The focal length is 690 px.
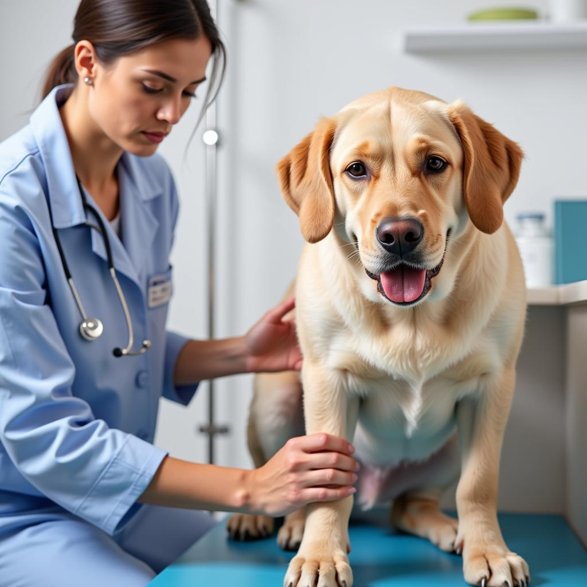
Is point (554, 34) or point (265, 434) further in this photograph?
point (554, 34)

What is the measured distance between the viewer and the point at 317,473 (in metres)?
1.00

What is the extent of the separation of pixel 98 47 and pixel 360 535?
0.99 meters

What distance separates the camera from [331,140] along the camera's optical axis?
41.7 inches

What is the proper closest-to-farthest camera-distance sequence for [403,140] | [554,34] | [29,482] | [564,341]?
1. [403,140]
2. [29,482]
3. [564,341]
4. [554,34]

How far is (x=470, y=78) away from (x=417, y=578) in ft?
4.78

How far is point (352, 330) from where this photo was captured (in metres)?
1.03

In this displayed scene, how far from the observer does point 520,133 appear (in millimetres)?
1966

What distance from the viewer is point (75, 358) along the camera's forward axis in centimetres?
119

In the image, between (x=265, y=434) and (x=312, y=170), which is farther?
(x=265, y=434)

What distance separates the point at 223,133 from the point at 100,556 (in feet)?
4.41

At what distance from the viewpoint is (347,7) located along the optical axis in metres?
2.02

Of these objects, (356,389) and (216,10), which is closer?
(356,389)

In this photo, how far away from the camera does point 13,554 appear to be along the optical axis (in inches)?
43.0

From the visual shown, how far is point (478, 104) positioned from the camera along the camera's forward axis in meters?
1.98

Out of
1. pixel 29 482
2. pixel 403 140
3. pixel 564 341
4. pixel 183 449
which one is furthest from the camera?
pixel 183 449

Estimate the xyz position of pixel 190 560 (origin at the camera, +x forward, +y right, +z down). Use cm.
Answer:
(108, -16, 42)

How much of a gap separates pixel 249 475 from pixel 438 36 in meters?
1.32

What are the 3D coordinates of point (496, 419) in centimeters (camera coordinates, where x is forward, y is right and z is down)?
(107, 31, 19)

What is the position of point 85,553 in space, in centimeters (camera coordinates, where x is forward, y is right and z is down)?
(110, -33, 41)

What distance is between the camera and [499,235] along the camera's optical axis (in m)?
1.08

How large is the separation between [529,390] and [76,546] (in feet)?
3.29

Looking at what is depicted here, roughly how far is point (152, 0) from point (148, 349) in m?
0.64
